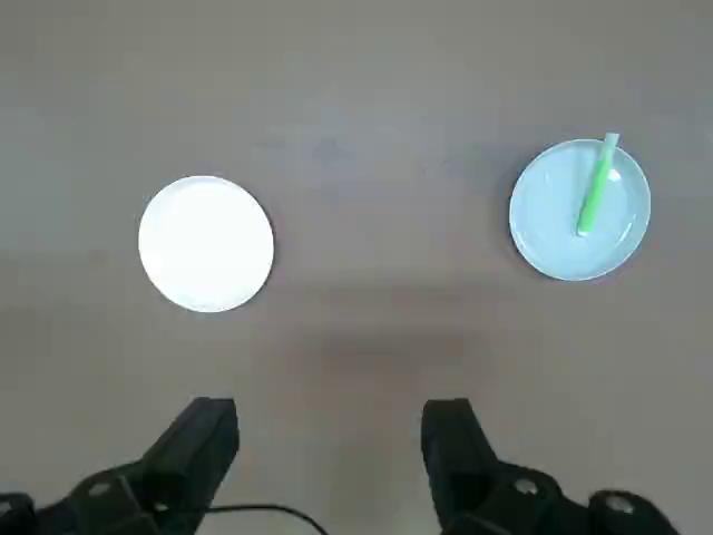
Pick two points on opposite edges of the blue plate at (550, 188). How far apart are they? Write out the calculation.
Real size ≈ 18.6 cm
Edges: (579, 139), (579, 280)
Size in the image = 280 - 139 = 141 px
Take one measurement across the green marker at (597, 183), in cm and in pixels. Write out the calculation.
Real size ≈ 13.4 cm
Edges: (582, 235), (613, 133)
Size in the image = √((613 - 582)² + (235 - 133)²) = 107 px
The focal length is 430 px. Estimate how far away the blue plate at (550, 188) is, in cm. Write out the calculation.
Depth = focal length × real size / size in the image = 430 × 18.6 / 141 = 56.7 cm
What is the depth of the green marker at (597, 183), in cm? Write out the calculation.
Depth = focal length × real size / size in the image = 430 × 13.4 / 107 = 53.9 cm
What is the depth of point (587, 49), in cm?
55.0
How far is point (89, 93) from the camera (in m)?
0.570
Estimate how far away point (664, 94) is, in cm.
55.7
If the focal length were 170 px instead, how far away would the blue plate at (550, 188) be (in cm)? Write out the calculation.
Depth = focal length × real size / size in the image = 170 × 18.6 / 141 = 22.4 cm
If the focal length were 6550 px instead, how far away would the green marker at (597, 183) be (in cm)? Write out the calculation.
Depth = focal length × real size / size in the image = 6550 × 13.4 / 107 = 820.3 cm
